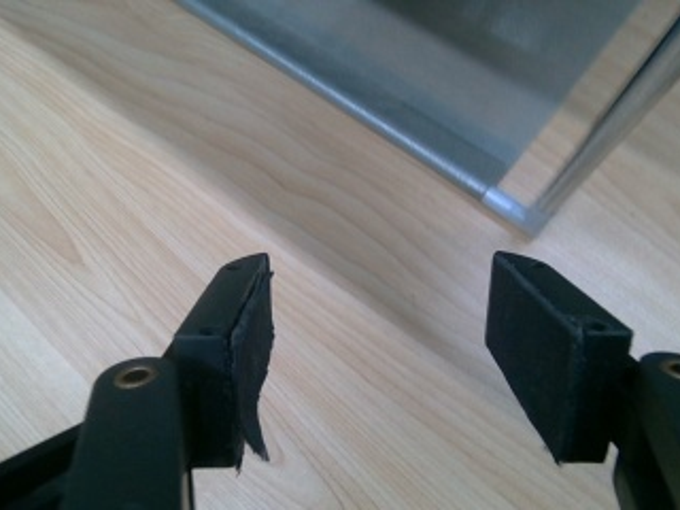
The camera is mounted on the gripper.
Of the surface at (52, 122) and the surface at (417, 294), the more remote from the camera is the surface at (52, 122).
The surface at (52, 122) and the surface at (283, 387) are 8.8 inches apart.
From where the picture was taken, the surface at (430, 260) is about 9.8 inches away.
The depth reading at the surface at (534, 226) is 9.5 inches.
